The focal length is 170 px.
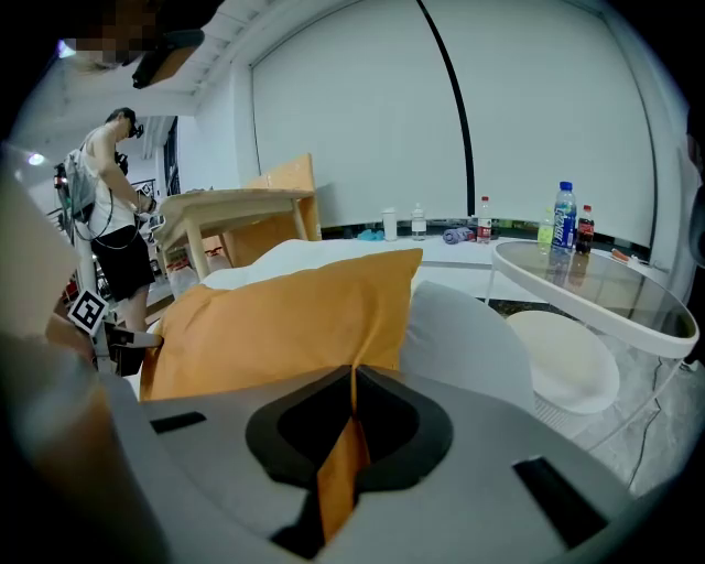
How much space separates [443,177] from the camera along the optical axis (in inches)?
31.28

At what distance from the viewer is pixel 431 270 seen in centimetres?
83.2

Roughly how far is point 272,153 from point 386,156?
1.077 m

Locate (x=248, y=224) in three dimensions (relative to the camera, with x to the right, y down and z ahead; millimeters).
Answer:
(-884, -497, 1171)

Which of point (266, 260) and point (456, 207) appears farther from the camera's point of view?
point (456, 207)

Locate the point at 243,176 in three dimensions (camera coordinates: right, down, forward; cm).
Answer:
(-105.2, -101.3, 121.1)

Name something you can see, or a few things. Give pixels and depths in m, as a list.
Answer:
- white cushion (474, 332): 0.190 m

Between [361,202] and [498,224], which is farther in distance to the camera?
[361,202]

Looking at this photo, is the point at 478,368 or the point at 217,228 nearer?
the point at 478,368

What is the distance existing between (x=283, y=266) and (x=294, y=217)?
641 millimetres

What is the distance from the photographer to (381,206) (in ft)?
3.364

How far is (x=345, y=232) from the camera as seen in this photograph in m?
1.237

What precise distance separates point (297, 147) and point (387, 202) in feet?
2.918

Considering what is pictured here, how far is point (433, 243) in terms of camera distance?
2.675 ft

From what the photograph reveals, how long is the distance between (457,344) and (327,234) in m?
1.326

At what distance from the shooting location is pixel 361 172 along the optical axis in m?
0.977

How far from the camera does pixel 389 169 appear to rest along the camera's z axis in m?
0.899

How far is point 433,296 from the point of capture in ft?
0.840
